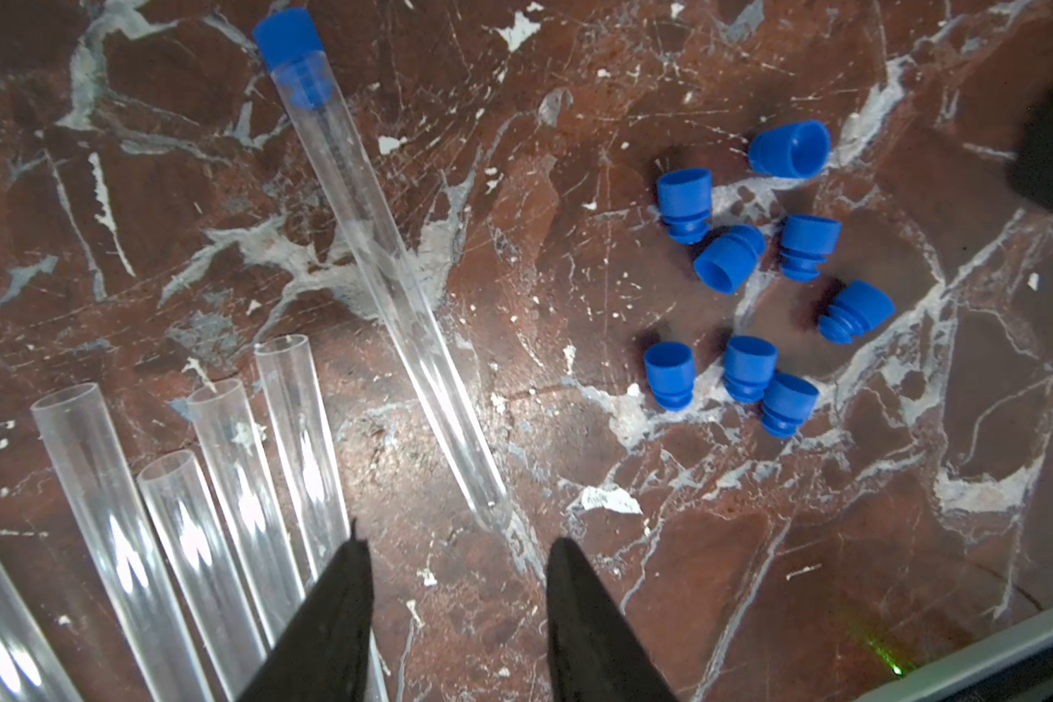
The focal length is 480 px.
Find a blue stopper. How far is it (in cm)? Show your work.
Pixel: (288, 46)
Edges: (271, 72), (323, 48)
Apparent span = √((323 − 271)² + (72 − 48)²) = 57 px
Actual span ≈ 1.4 cm
Depth = focal length × actual span / apparent span = 480 × 1.4 / 57 = 11.8 cm
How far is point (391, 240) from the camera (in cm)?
14.5
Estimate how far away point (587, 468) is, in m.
0.177
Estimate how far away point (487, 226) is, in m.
0.152
